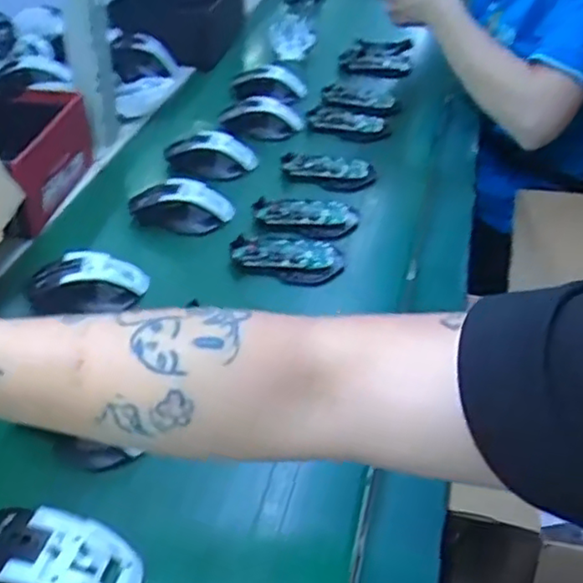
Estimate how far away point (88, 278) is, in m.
0.594
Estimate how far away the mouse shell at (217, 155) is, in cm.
79.9
